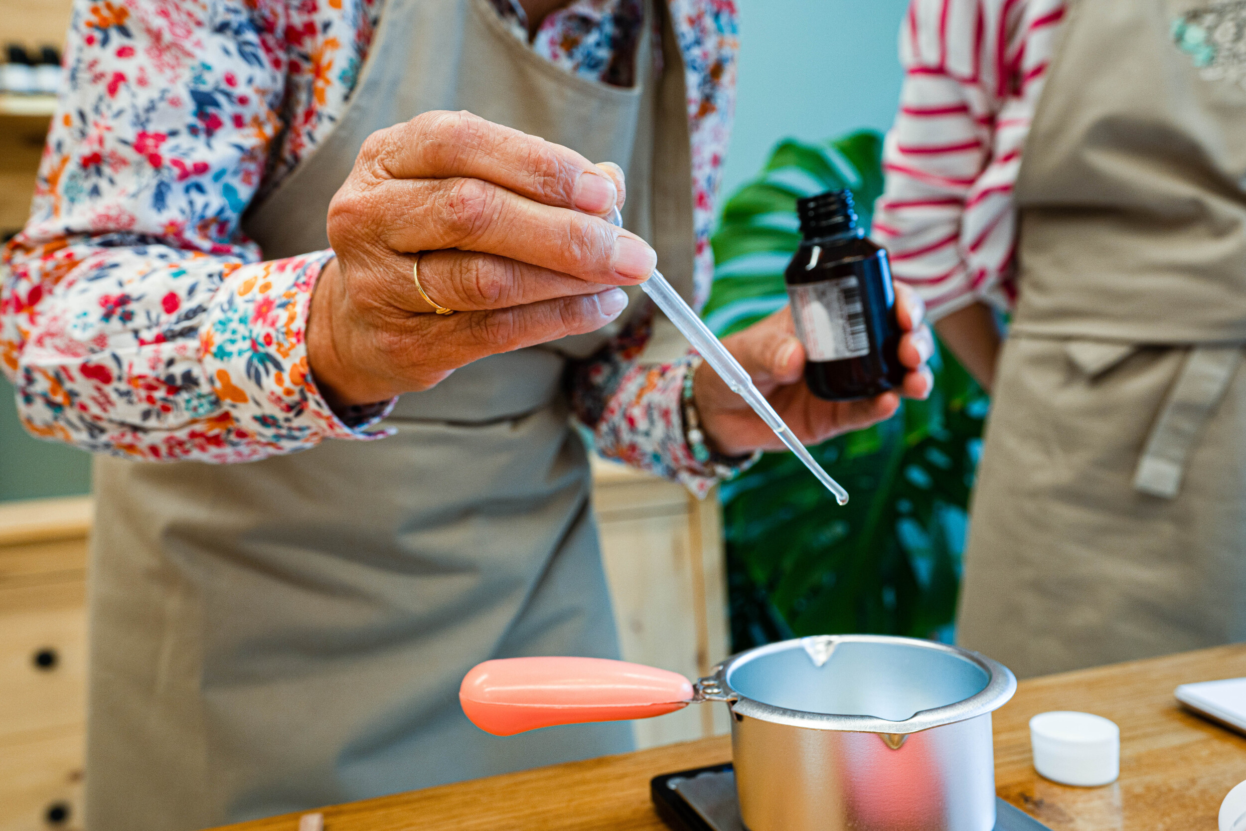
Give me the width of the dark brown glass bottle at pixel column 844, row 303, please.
57 millimetres
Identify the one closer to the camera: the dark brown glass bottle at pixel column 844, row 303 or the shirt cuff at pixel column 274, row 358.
The shirt cuff
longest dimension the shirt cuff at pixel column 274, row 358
91 millimetres
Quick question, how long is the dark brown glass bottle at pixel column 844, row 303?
113 millimetres
